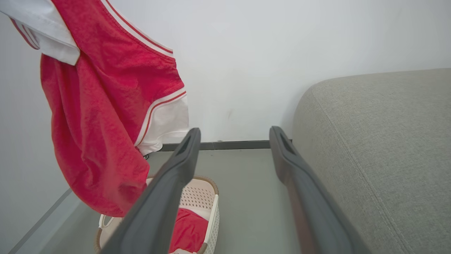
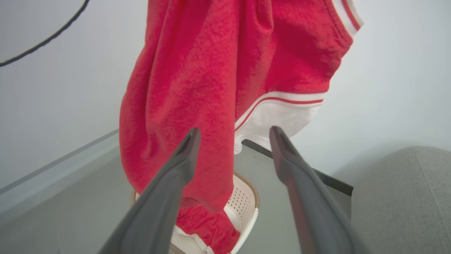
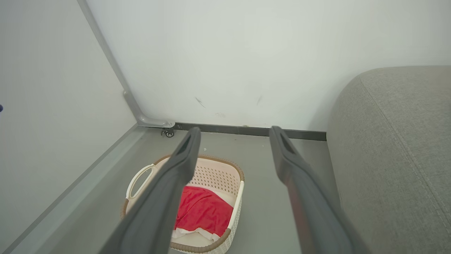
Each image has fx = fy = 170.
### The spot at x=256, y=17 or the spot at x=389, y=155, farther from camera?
the spot at x=256, y=17

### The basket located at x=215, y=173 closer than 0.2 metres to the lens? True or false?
false

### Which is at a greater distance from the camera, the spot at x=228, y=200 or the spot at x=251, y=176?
the spot at x=251, y=176

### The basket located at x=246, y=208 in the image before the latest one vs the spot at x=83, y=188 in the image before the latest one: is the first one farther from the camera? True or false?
false

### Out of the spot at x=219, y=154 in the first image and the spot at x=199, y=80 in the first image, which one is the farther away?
the spot at x=219, y=154 in the first image

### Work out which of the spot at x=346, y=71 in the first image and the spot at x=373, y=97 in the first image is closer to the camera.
the spot at x=373, y=97 in the first image

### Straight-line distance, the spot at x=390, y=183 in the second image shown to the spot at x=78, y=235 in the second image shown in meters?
0.80 metres

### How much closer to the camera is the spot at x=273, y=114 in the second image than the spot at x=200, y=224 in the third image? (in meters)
0.32 metres

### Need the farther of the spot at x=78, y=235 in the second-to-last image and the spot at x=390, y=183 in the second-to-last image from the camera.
the spot at x=78, y=235 in the second-to-last image

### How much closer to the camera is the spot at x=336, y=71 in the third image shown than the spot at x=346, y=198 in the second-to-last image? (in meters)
0.13 metres

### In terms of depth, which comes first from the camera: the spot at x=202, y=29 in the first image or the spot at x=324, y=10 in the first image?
the spot at x=324, y=10 in the first image

